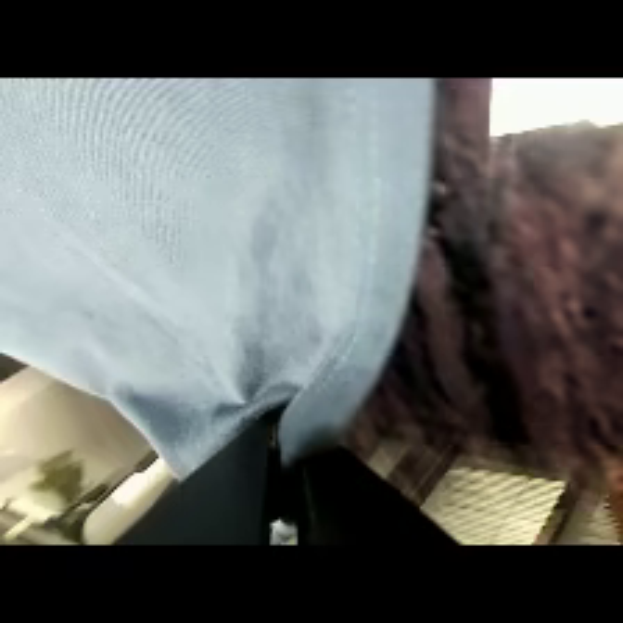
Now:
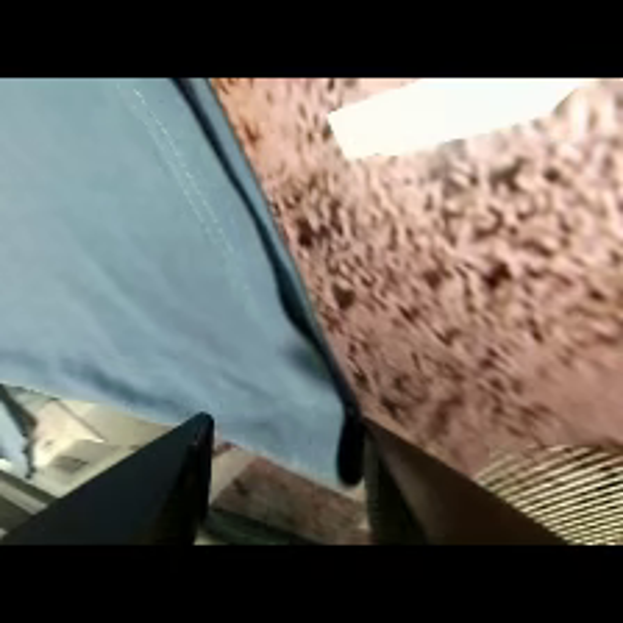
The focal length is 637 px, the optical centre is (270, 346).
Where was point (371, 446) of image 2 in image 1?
on the gripper
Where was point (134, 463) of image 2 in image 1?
on the gripper
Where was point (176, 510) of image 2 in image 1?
on the gripper
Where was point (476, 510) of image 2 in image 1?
on the gripper
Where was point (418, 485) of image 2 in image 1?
on the gripper
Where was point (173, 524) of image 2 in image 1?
on the gripper
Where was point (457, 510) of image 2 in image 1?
on the gripper
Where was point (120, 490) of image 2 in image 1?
on the gripper
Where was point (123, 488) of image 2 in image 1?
on the gripper
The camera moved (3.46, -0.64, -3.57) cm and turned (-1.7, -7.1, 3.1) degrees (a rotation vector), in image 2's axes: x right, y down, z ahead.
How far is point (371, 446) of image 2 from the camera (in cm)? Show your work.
Same point in image 1: it moves with the camera, so can't triangulate
Depth by eye: about 17.4 cm
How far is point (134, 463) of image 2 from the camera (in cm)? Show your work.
Same point in image 1: it moves with the camera, so can't triangulate
Depth by eye: about 16.4 cm
